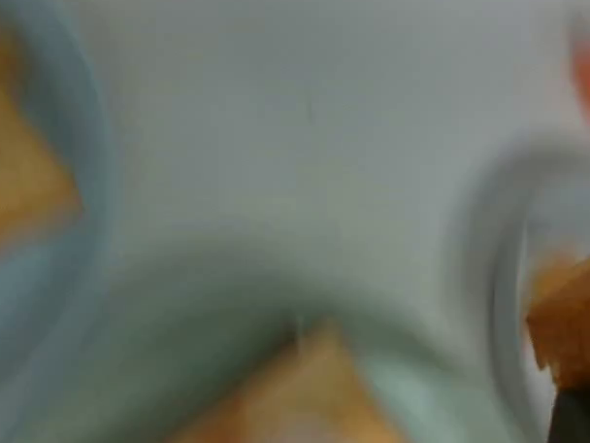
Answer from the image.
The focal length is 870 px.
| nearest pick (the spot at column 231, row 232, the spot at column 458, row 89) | spot at column 231, row 232 |
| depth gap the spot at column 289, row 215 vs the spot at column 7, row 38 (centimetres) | 5.3 |
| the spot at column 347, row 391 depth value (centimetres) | 25.0 |
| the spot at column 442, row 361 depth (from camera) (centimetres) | 30.5 |
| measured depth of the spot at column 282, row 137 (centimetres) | 30.1 |
